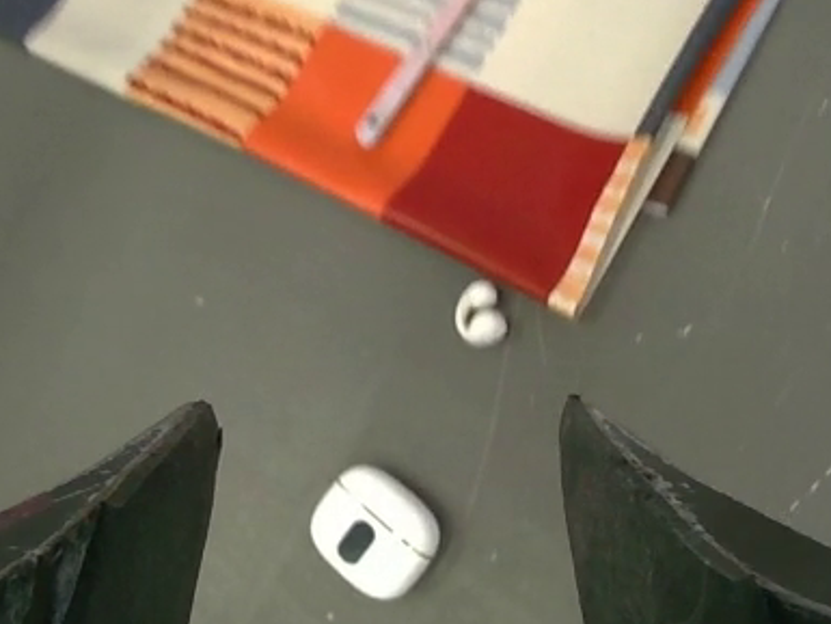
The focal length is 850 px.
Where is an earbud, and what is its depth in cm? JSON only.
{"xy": [480, 320], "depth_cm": 37.8}
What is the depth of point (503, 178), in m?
0.398
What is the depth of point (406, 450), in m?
0.383
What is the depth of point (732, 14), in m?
0.379
